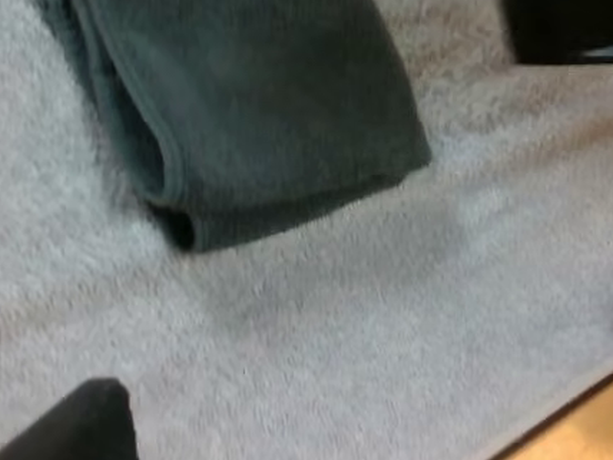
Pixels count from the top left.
<question>i need the depth for the spot at [348, 66]
[centimetres]</question>
<answer>40.8 cm</answer>
<question>i need the depth for the spot at [385, 45]
[centimetres]</question>
<answer>41.9 cm</answer>
<question>i need the depth for the spot at [13, 148]
[centimetres]</question>
<answer>34.3 cm</answer>
<question>i need the depth for the spot at [60, 68]
[centimetres]</question>
<answer>35.9 cm</answer>
